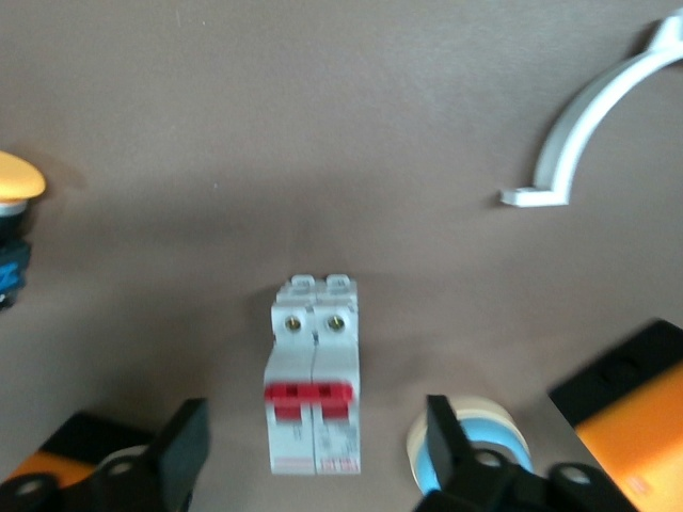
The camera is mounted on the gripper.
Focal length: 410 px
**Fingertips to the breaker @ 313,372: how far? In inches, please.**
~0.8 inches

